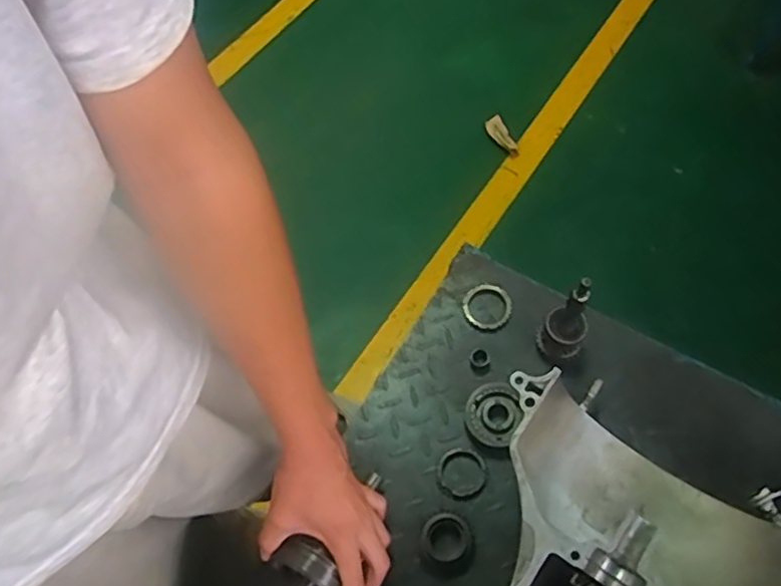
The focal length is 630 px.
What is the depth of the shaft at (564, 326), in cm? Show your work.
Edge pixels: (588, 278), (550, 361)
Actual size ~ 9.5 cm
Apparent size = sqrt((588 - 550)**2 + (361 - 278)**2) = 91 px
Distance from the camera = focal length * actual size / apparent size = 630 * 9.5 / 91 = 65.8 cm
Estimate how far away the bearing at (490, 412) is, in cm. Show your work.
Edge pixels: (494, 383), (494, 450)
Actual size ~ 7.3 cm
Apparent size = 450 - 383 = 67 px
Distance from the camera = focal length * actual size / apparent size = 630 * 7.3 / 67 = 68.6 cm
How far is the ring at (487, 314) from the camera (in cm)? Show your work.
Edge pixels: (461, 307), (512, 307)
Actual size ~ 6.1 cm
Apparent size = 512 - 461 = 51 px
Distance from the camera = focal length * actual size / apparent size = 630 * 6.1 / 51 = 75.4 cm
